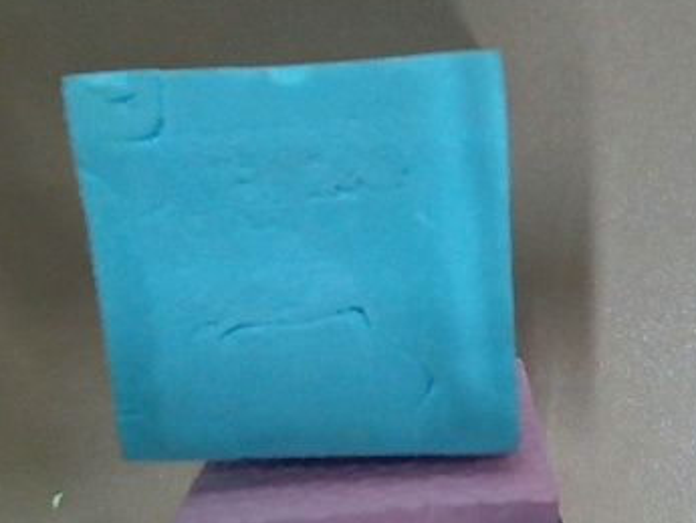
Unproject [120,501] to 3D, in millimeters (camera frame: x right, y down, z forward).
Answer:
(-54, 57, 195)

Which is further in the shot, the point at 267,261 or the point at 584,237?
the point at 584,237

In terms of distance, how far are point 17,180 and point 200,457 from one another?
9.1cm

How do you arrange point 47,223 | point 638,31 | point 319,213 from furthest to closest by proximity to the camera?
point 47,223, point 638,31, point 319,213

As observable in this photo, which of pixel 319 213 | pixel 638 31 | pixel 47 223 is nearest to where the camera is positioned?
pixel 319 213

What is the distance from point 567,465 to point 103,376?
0.108m

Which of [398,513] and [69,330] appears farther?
[69,330]

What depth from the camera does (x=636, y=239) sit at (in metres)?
0.159

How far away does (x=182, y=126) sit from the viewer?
0.365 ft

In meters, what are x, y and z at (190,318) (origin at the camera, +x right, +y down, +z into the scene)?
(-0.023, 0.008, 0.118)

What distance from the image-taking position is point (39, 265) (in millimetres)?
184

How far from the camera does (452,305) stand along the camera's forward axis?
0.363 ft

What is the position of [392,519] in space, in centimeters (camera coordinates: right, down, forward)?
(0.7, 3.8, 11.6)

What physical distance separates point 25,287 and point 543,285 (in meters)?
0.117

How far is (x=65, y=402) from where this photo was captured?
19.1 cm

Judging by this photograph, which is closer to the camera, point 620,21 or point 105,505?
point 620,21

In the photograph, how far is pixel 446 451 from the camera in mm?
116

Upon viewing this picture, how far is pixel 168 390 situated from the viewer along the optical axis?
121 millimetres

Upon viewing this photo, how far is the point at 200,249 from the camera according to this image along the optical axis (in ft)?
0.378

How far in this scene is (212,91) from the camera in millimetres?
109

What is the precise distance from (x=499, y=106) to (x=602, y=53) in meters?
0.061

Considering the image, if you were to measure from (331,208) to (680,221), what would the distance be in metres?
0.085

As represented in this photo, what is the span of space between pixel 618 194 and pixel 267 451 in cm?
8.9
